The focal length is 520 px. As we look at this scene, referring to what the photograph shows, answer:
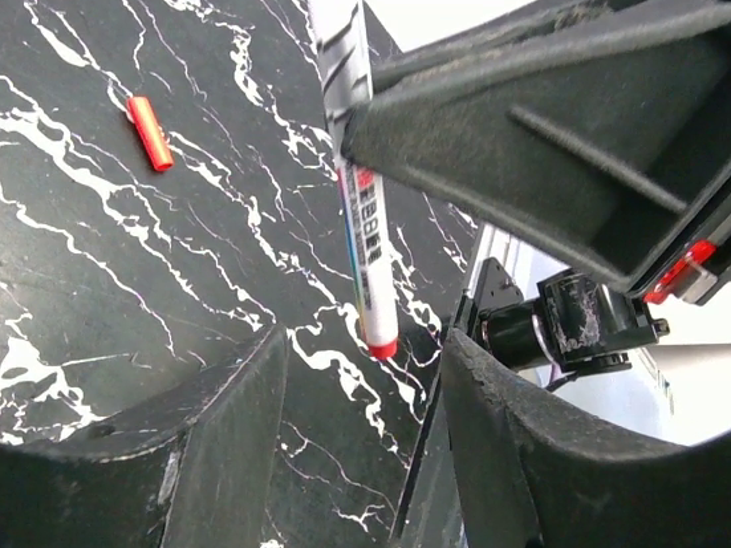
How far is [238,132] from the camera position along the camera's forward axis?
35.7 cm

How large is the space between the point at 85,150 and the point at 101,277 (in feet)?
0.231

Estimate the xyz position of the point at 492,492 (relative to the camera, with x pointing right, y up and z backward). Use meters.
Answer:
(0.021, -0.037, -0.087)

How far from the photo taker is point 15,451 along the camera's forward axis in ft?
0.136

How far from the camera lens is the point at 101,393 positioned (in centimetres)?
24.1

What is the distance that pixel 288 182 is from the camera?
37.7 cm

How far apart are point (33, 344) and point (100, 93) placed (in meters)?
0.146

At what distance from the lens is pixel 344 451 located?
1.097 feet

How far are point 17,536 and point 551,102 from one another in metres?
0.113

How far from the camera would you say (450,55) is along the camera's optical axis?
0.114 m

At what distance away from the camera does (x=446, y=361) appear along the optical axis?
0.451ft

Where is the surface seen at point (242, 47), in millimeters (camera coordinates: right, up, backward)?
(-92, 169, -387)

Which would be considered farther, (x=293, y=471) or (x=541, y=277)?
(x=541, y=277)

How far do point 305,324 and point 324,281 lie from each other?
39mm

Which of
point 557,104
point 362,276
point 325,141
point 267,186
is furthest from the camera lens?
point 325,141

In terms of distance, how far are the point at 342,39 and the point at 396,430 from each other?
12.63 inches

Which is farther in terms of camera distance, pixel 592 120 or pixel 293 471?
pixel 293 471

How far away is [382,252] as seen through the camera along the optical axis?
127 mm

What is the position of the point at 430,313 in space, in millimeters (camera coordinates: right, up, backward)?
(56, -34, -452)

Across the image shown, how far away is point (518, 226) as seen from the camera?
12.0cm

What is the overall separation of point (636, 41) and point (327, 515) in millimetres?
292

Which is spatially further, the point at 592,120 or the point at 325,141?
the point at 325,141

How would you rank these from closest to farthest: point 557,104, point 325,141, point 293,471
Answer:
point 557,104 < point 293,471 < point 325,141
